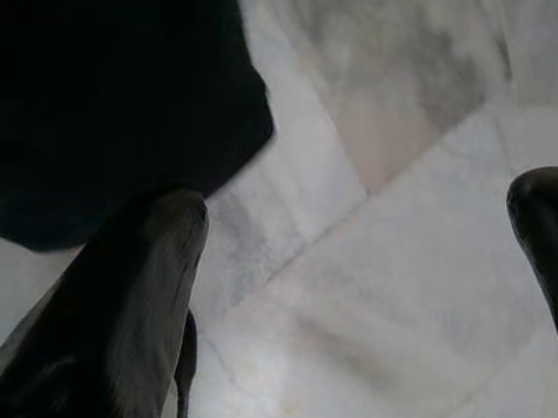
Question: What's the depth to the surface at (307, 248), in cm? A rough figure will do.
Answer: 66 centimeters

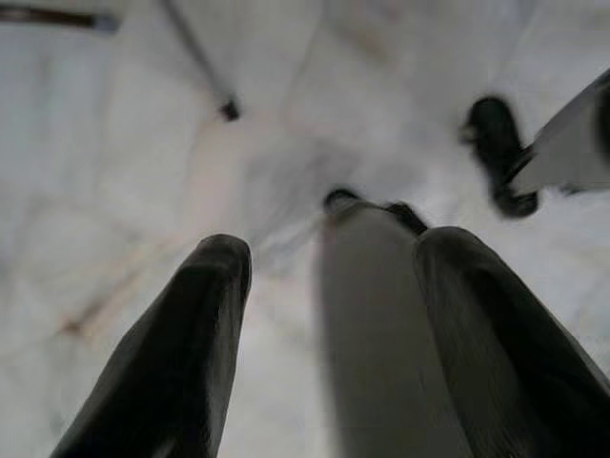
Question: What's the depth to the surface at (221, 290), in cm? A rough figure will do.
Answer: 7 centimeters

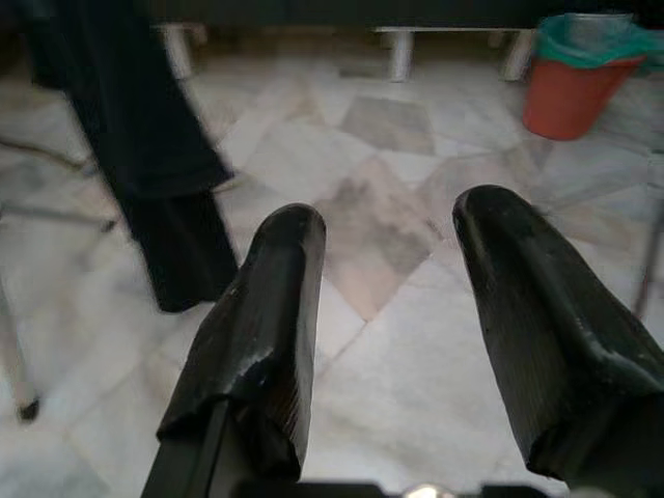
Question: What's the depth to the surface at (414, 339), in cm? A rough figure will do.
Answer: 81 centimeters

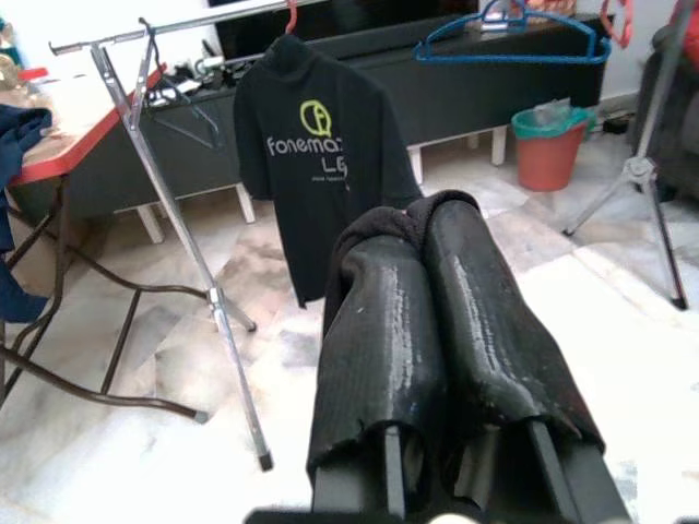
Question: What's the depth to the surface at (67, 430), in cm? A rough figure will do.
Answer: 107 centimeters

